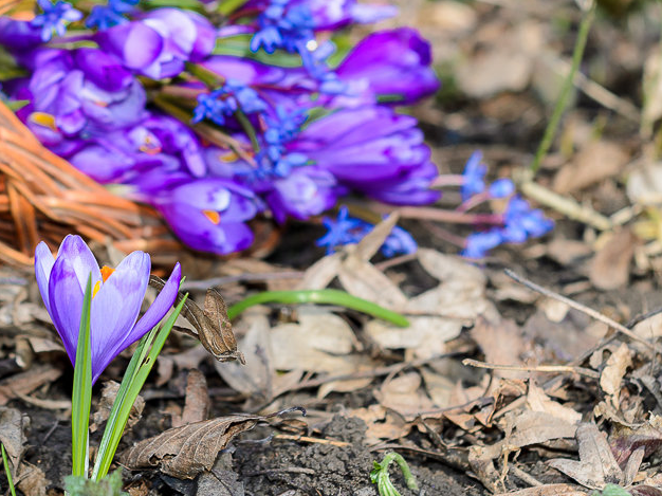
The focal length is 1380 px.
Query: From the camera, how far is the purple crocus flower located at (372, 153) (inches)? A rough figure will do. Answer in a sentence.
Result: The purple crocus flower located at (372, 153) appears at a camera distance of 17 inches.
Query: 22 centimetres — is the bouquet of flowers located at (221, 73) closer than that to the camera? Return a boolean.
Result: false
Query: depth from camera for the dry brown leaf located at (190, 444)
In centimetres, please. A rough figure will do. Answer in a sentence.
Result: The dry brown leaf located at (190, 444) has a depth from the camera of 37 centimetres.
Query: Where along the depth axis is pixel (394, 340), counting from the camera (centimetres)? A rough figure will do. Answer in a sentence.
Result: From where the picture was taken, pixel (394, 340) is about 43 centimetres away.
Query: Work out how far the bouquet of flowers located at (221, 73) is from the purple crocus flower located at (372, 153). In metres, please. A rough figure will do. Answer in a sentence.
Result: From the bouquet of flowers located at (221, 73) to the purple crocus flower located at (372, 153) it is 0.05 metres.
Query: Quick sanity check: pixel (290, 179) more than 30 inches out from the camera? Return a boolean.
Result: false
